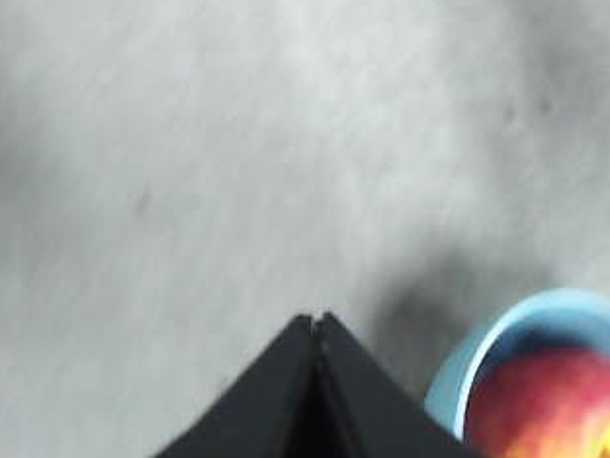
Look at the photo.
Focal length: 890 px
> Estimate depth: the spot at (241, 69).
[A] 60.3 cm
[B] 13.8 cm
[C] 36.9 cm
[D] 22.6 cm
C
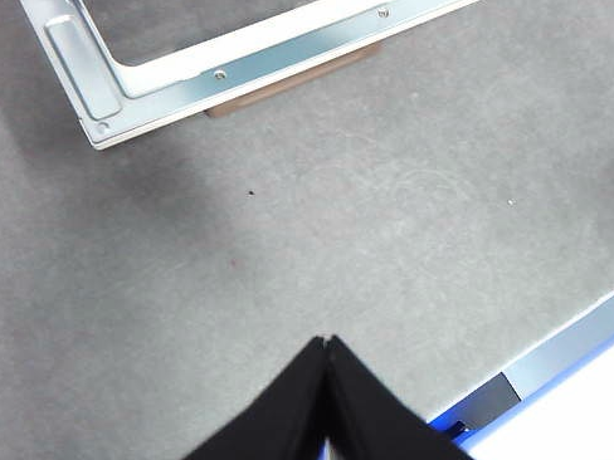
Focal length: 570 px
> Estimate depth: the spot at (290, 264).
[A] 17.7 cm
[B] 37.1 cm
B
